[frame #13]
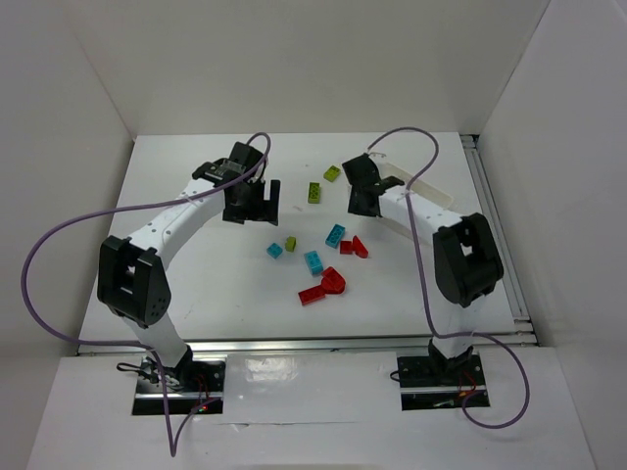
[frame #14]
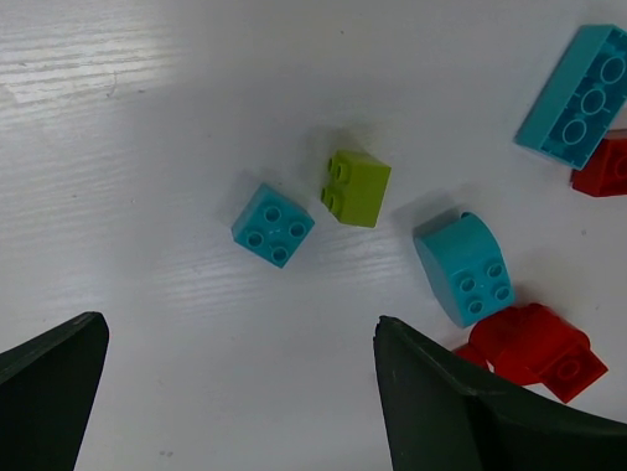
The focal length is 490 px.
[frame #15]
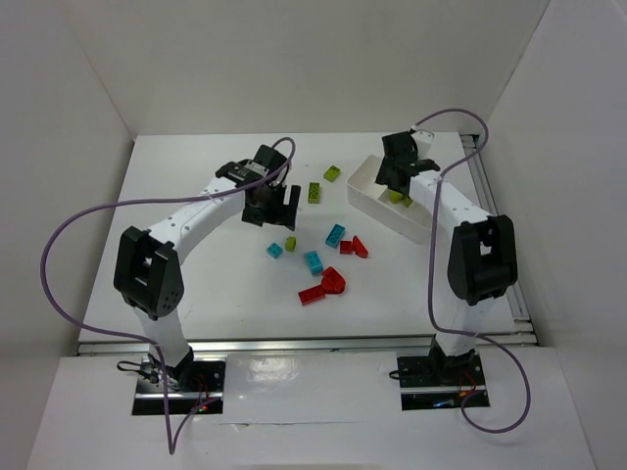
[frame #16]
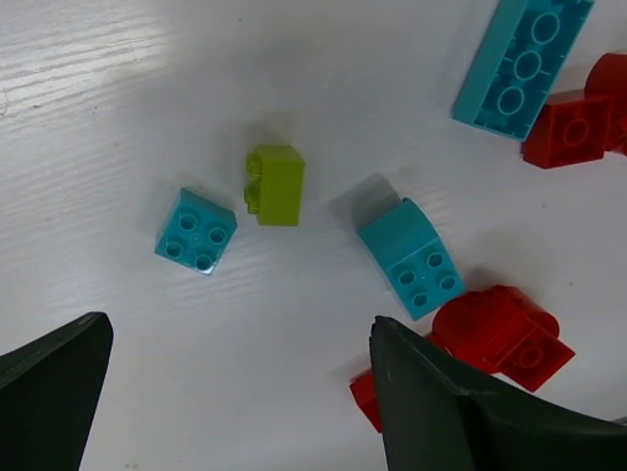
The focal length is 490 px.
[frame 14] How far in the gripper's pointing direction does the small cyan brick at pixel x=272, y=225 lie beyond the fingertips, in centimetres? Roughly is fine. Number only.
10

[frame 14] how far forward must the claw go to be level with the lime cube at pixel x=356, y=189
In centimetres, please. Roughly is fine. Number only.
10

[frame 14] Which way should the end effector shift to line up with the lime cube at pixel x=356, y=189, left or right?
right

